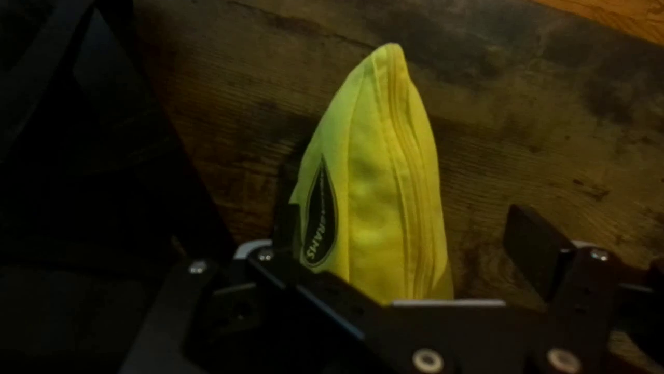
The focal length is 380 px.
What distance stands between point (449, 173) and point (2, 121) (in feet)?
0.660

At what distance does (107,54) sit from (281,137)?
9.0 cm

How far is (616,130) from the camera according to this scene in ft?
0.707

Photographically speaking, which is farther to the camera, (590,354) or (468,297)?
(468,297)

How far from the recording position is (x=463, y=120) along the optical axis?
0.213 metres

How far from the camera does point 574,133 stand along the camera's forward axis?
215 mm

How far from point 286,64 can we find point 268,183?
0.216ft

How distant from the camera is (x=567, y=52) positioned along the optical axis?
210mm

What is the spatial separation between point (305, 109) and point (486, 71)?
102 mm

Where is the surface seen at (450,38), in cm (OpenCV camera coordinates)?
(6.3, -8.1, 20.7)

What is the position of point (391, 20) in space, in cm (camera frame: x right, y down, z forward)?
(3.1, -9.0, 20.6)

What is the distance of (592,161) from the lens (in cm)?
21.7

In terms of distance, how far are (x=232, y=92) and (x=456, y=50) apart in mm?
124

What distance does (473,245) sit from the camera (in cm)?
22.2

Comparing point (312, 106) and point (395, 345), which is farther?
point (312, 106)

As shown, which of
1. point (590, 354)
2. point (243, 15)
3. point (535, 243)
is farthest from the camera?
point (243, 15)

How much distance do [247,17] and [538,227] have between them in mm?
173

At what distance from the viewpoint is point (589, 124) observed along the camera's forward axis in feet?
0.705

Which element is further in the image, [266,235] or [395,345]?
[266,235]

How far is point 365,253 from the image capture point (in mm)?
157

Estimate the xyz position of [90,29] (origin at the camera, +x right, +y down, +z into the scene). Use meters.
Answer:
(-0.095, -0.062, 0.148)

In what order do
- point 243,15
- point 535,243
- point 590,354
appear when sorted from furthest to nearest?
point 243,15 > point 535,243 > point 590,354

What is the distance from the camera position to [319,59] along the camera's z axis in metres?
0.207
